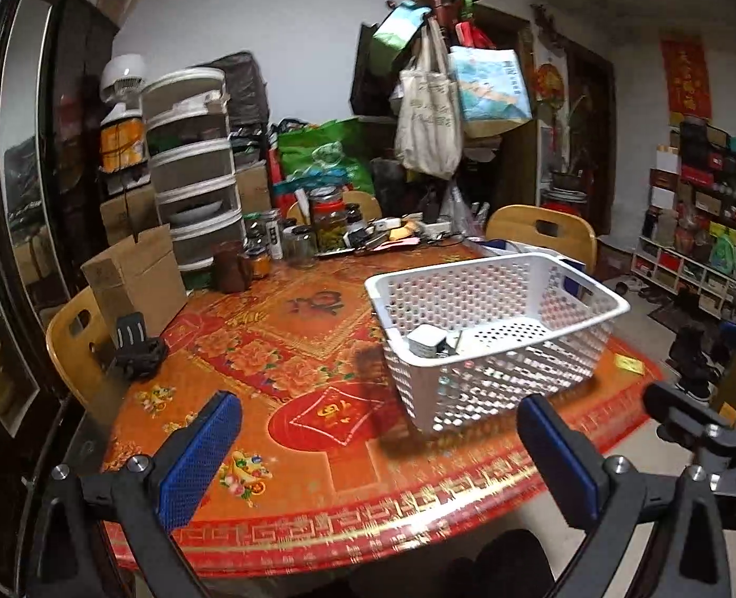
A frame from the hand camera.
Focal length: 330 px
Work out how far the surface at (186, 140) is from the worktop located at (282, 356). Use centimeters. Roughly is fine. Tell me briefly.
=> Approximately 64 cm.
Let me know the depth of the worktop located at (282, 356). Use centimeters. Roughly is fine. Tell me briefly.
=> Close to 54 cm.
What's nearer the camera in this picture, the surface at (506, 498) or the surface at (389, 481)? Tell me briefly.
=> The surface at (506, 498).
Checking: how far is the surface at (465, 100) from my camera right now in centimeters? Roughly is fine. Tell me briefly.
=> 95 cm.
For this image, determine the depth of the surface at (465, 294). Use centimeters. Roughly is fine. Tell me briefly.
=> 51 cm.
